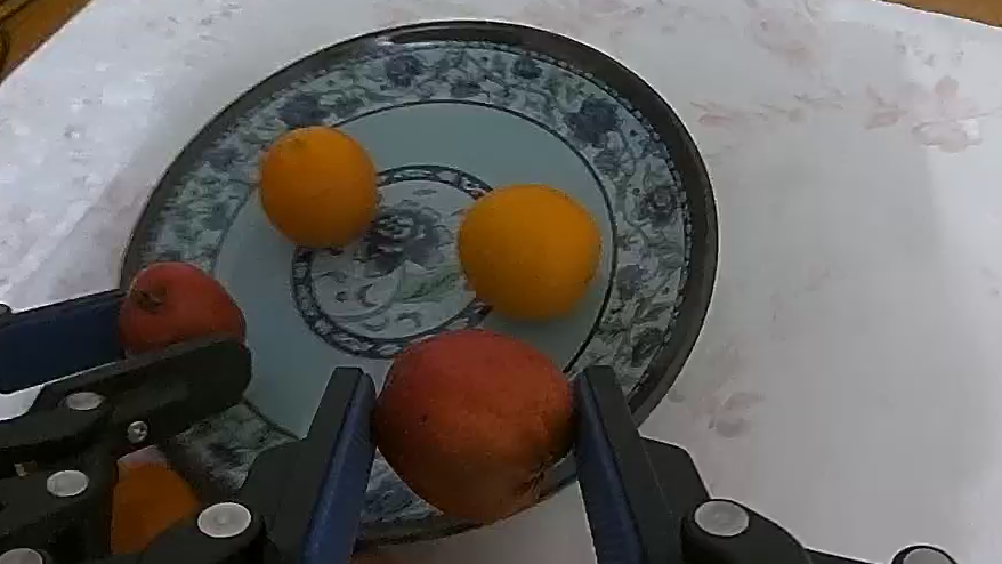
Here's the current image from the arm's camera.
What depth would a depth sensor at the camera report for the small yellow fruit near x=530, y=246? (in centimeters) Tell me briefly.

Roughly 16.7 centimetres.

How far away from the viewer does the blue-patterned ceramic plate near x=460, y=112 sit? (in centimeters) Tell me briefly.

Around 23.6 centimetres.

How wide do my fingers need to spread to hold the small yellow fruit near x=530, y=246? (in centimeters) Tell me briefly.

It measures about 3.5 centimetres.

